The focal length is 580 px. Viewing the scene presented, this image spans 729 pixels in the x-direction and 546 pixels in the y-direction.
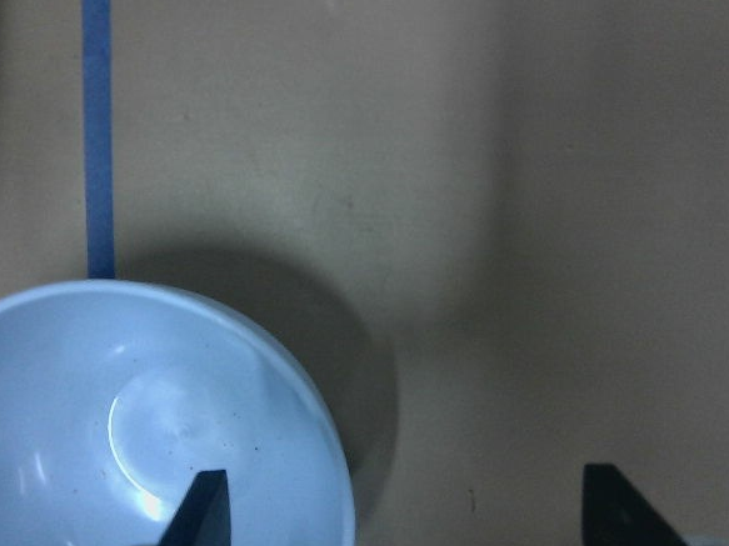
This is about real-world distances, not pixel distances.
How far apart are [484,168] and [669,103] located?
0.063 meters

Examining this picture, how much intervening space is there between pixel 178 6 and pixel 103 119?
0.046 metres

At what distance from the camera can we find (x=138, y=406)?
20.5 cm

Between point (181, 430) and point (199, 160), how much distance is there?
0.314 feet

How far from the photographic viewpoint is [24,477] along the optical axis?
7.63 inches

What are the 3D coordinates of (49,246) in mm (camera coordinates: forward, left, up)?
(207, 113, 9)

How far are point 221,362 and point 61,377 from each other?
52mm

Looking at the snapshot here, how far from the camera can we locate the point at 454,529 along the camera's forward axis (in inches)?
8.63

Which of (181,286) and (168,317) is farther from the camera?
(181,286)

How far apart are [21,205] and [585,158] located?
0.647ft

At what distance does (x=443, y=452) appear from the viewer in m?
0.214

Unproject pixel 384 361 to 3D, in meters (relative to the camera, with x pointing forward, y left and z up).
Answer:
(0.209, -0.007, -0.032)

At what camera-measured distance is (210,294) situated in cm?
20.9

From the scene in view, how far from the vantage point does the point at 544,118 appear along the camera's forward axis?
194 millimetres

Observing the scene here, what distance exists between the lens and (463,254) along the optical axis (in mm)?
202

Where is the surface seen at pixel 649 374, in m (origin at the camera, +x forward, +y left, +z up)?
(0.206, -0.101, -0.036)

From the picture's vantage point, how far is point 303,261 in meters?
0.205

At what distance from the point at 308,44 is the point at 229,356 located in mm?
109

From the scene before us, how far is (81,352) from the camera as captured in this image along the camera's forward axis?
19.0 cm

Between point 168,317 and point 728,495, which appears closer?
point 168,317
